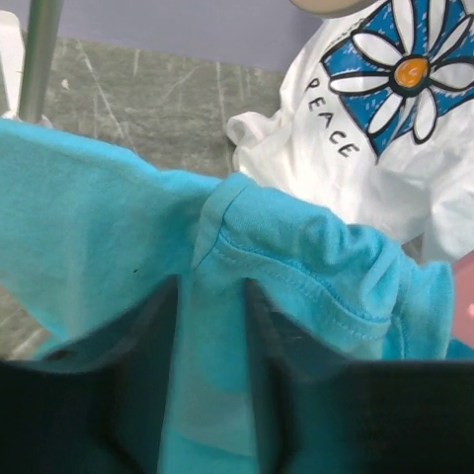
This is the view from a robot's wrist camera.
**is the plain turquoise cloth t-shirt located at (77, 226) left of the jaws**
Yes.

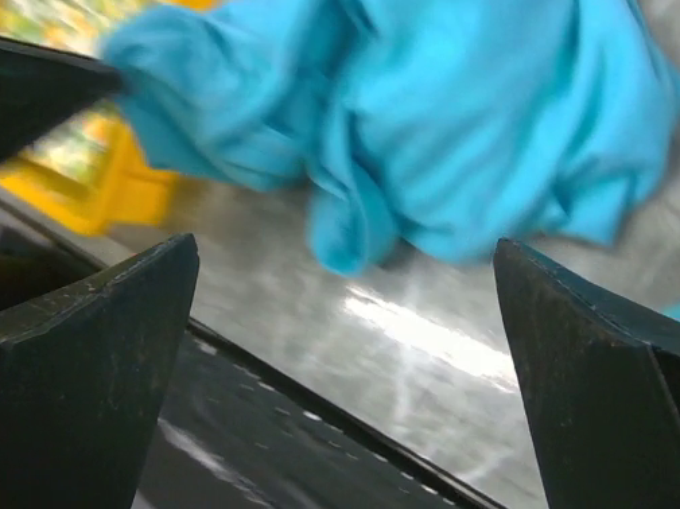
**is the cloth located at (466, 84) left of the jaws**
No.

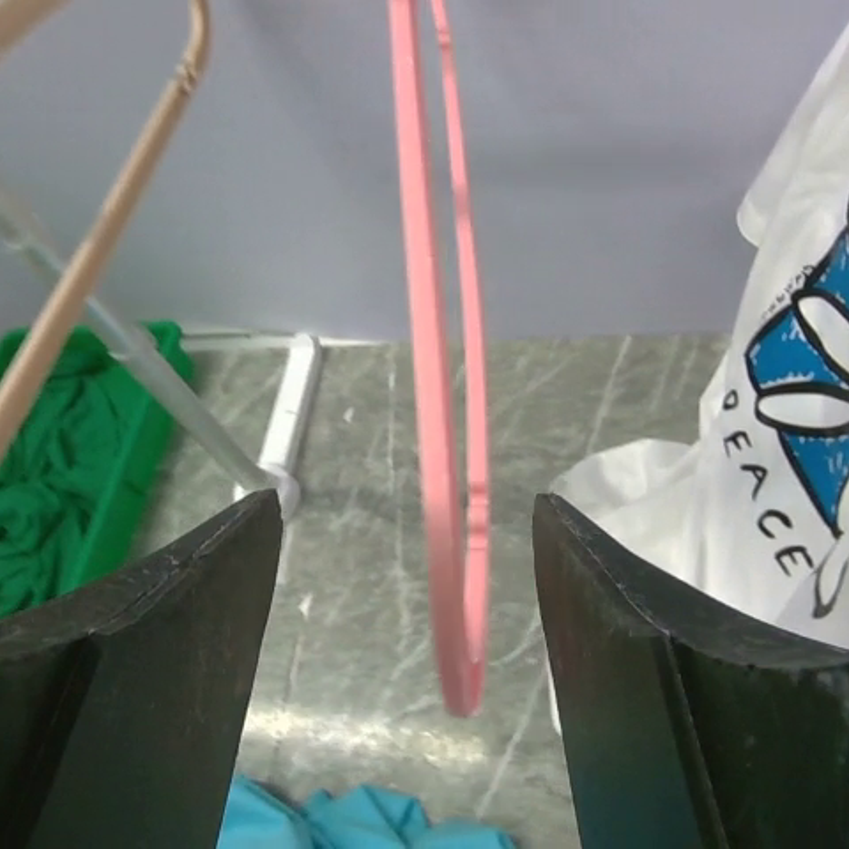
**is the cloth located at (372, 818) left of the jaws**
Yes.

